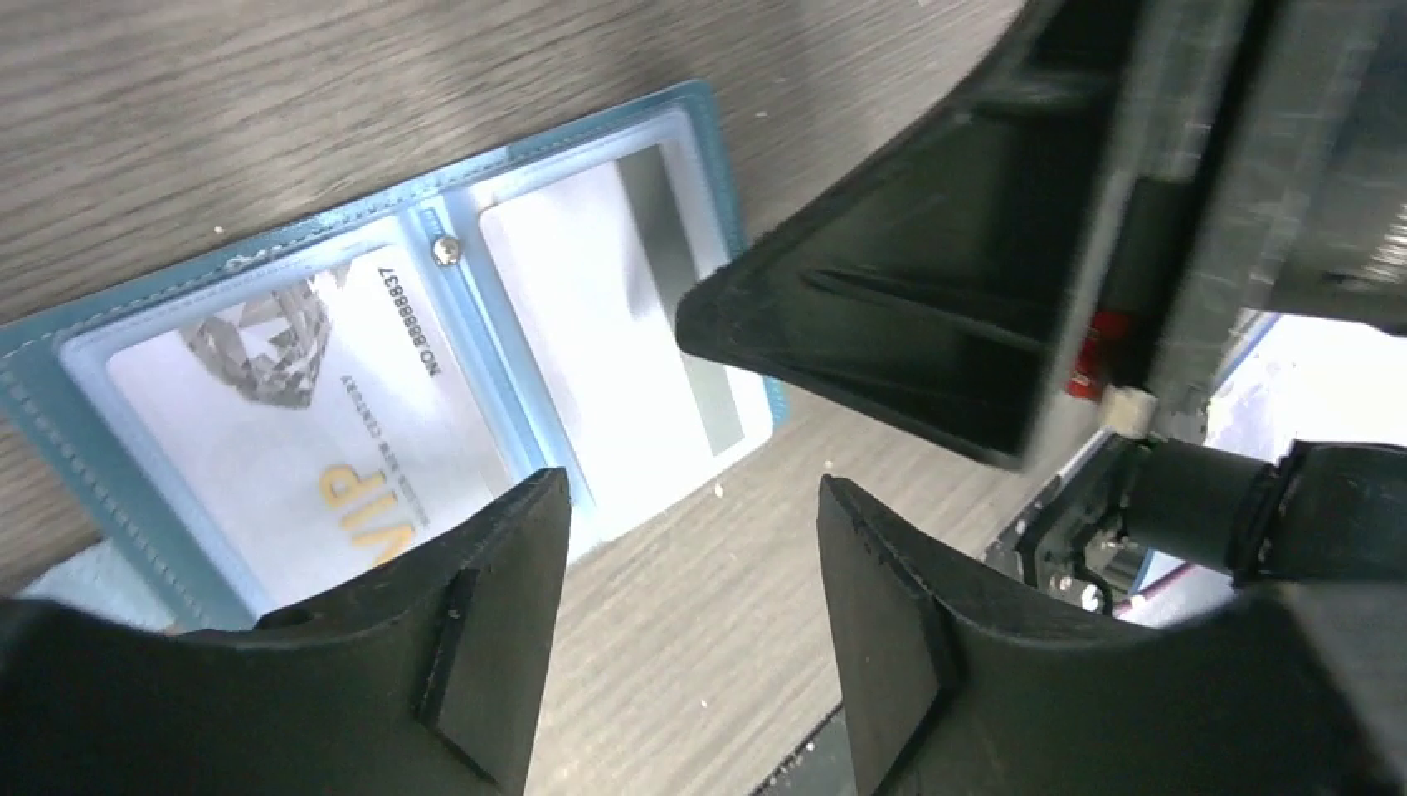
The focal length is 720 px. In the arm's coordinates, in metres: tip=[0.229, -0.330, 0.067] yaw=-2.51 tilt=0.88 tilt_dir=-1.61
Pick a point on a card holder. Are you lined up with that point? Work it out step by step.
Card holder: at (286, 402)
Where the gripper would land if lowered vertically: (574, 436)
Offset right in the image ≈ -0.065 m
Offset up in the image ≈ 0.018 m
Image right, in the arm's axes = (cos(yaw), sin(yaw)) = (cos(-2.51), sin(-2.51)) = (-0.807, -0.590)
Image up, in the arm's axes = (-sin(yaw), cos(yaw)) = (0.590, -0.807)
Move = offset right × image right + offset up × image up = -0.065 × (-0.807, -0.590) + 0.018 × (0.590, -0.807) = (0.063, 0.024) m
New position = tip + move = (0.229, -0.330) + (0.063, 0.024) = (0.292, -0.306) m
Distance to move = √(0.063² + 0.024²) = 0.067 m
Lined up (within 0.02 m)? 0.067 ≥ 0.02, so no
